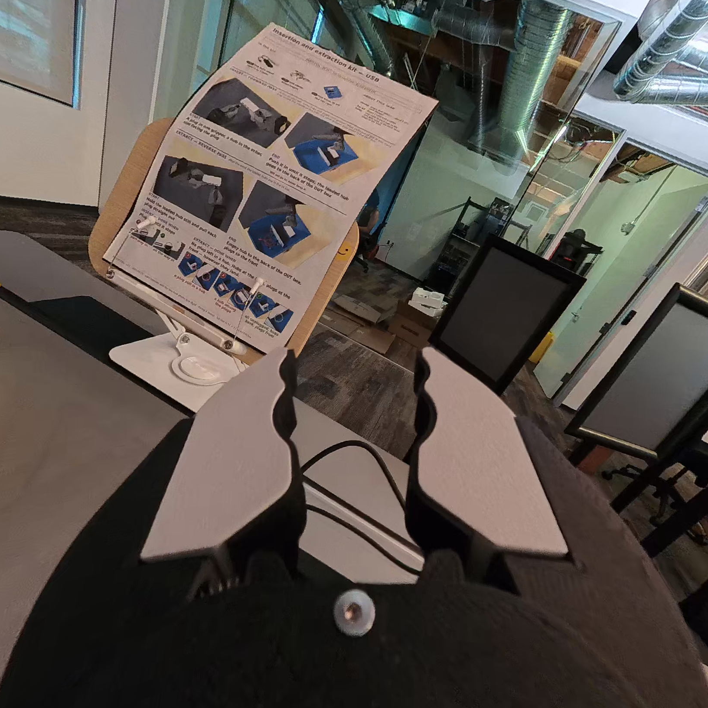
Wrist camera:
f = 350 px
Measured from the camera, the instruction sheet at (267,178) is 461 millimeters away.
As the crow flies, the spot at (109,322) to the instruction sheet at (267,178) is 388 millimeters.
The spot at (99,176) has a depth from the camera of 3083 millimeters.
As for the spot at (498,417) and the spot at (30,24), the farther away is the spot at (30,24).
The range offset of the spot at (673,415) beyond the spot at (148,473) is 598 millimeters.
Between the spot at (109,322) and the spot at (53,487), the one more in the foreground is the spot at (53,487).
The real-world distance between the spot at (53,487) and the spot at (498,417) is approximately 437 millimeters.
